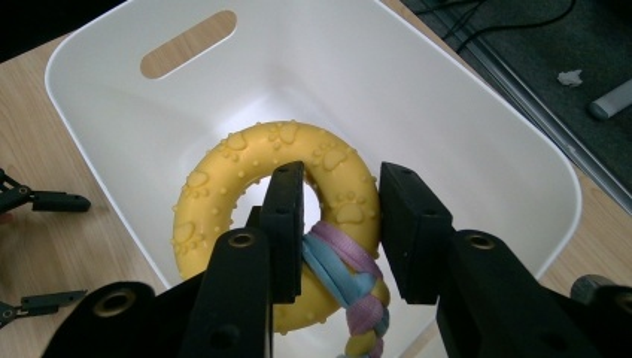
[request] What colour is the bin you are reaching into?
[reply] The bin is white.
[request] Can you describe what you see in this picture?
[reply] My dark gripper fingers are around one side of a yellow ring toy with a braided pastel cord, above a white bin on a wood-look table.
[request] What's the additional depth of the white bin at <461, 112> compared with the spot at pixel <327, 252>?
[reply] 4.1in.
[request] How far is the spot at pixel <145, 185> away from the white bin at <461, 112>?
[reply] 8.2in.
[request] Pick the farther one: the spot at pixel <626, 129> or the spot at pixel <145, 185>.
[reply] The spot at pixel <626, 129>.
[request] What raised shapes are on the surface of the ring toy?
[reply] Paw prints and small bumps
